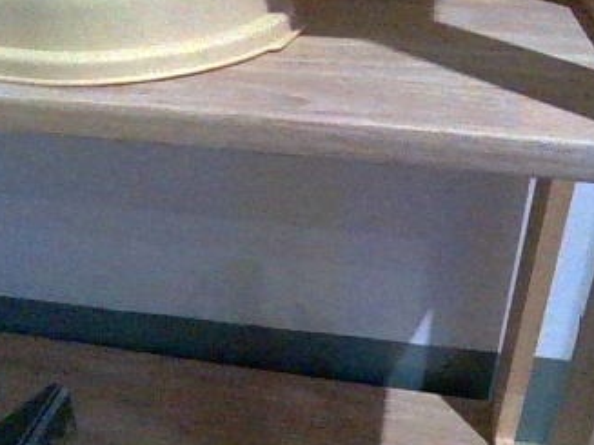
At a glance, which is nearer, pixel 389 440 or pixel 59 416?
pixel 59 416

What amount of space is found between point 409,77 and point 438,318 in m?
0.419

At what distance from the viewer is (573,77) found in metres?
0.360

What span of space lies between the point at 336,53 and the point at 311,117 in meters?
0.094

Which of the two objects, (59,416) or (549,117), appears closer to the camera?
(59,416)

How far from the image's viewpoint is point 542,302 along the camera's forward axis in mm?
616

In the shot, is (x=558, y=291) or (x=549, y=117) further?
(x=558, y=291)

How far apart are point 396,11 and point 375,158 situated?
199 millimetres

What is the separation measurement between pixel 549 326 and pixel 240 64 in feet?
1.545

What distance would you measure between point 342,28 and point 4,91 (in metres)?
0.197

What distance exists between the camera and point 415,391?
0.760m

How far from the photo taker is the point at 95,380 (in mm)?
757

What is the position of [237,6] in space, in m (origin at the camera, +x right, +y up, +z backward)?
(-0.030, 0.107, -0.366)

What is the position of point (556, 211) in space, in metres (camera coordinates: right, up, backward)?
(0.205, 0.008, -0.572)

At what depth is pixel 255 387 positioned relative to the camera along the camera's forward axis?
2.470ft

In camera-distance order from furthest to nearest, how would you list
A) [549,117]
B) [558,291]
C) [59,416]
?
[558,291], [549,117], [59,416]

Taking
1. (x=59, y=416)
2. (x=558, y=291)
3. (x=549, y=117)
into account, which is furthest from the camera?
(x=558, y=291)

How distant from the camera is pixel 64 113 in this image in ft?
1.055

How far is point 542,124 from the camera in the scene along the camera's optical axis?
304 mm

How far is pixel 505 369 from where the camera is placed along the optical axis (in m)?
0.676

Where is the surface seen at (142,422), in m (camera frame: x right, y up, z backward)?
(-0.153, -0.198, -0.706)

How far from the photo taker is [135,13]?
329mm

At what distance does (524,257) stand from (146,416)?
0.393m
